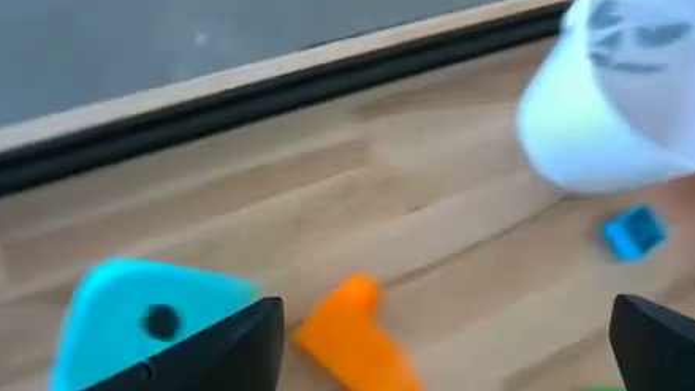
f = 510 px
Question: Let me know the depth of pixel x=257, y=49. Roughly is fine.
Answer: Somewhere near 1105 millimetres.

Question: Quick check: how far is pixel x=249, y=208 from pixel x=257, y=49? Roughly is fine.
Answer: Somewhere around 828 millimetres.

Question: What depth does the camera see pixel x=307, y=57 at? Roughly is fine.
Answer: The camera is 369 millimetres from pixel x=307, y=57.

Question: How far is pixel x=475, y=254 from where the picture was taken? Roughly is fine.
Answer: Pixel x=475, y=254 sits about 360 millimetres away.

Question: Compute the depth of pixel x=342, y=212 in camera coordinates. Roughly is fine.
Answer: Somewhere near 354 millimetres.

Question: Looking at this photo, what's the depth of pixel x=535, y=242? Roughly is fine.
Answer: 369 millimetres.

Question: Report the depth value at pixel x=263, y=117. Roughly is fine.
Answer: It's 362 millimetres away.

